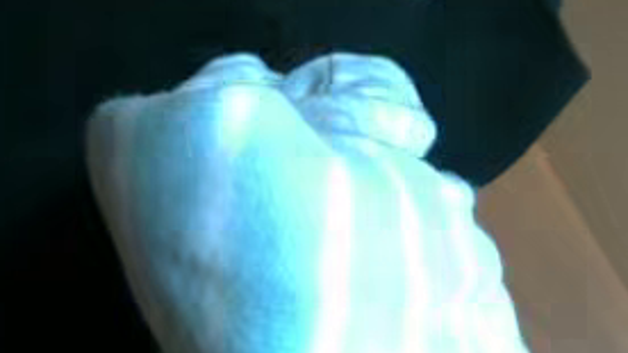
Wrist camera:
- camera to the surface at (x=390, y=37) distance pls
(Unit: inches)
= 10
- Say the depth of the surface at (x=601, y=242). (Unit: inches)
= 21
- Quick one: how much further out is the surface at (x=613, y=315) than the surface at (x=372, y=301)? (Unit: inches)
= 18
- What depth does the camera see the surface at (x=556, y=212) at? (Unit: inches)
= 19
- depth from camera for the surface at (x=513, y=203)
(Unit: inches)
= 18
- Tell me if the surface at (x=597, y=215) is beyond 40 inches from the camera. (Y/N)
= N
